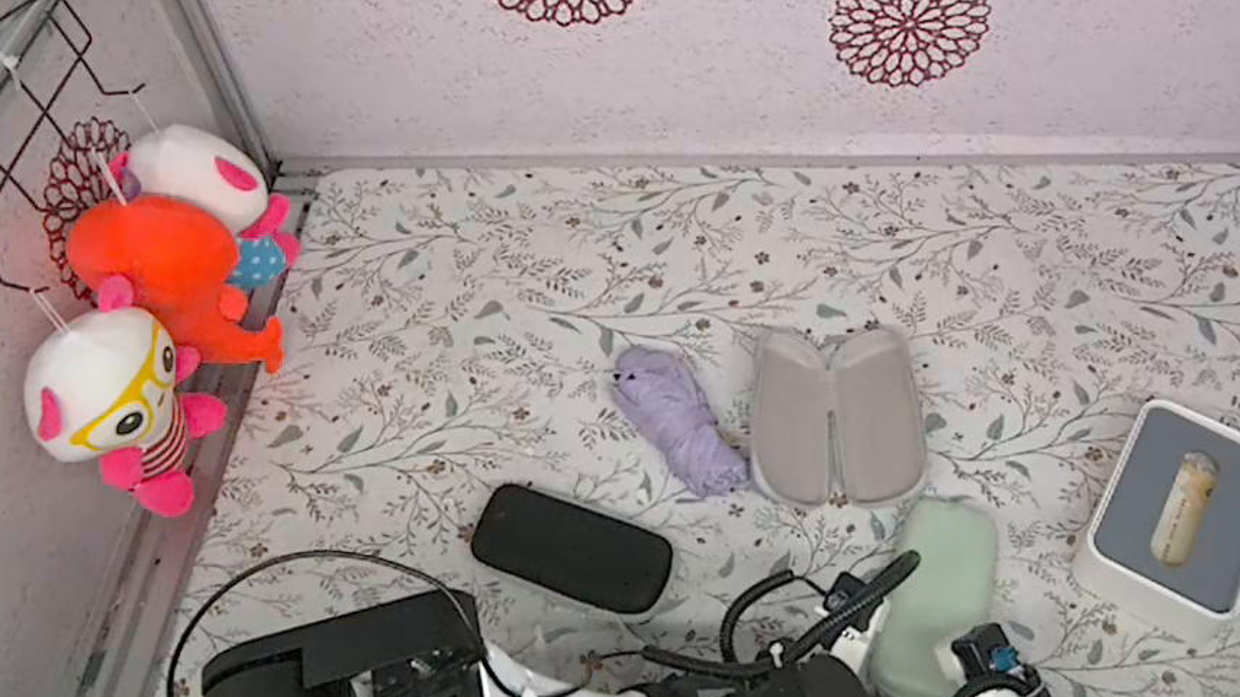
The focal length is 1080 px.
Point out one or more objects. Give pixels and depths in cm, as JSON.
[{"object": "white pink plush doll", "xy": [184, 164], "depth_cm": 95.5}, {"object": "white plush with yellow glasses", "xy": [105, 384], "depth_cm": 82.1}, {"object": "white rimmed grey tray", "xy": [1181, 515], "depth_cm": 94.2}, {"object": "beige roll in tray", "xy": [1175, 532], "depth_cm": 92.9}, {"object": "orange plush whale", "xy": [139, 249], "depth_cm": 90.2}]
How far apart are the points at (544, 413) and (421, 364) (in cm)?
14.1
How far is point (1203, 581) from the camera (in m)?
0.87
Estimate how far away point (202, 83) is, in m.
1.15
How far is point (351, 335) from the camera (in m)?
1.09
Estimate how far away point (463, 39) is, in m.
1.15
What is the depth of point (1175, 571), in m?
0.88
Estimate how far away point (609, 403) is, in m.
1.03
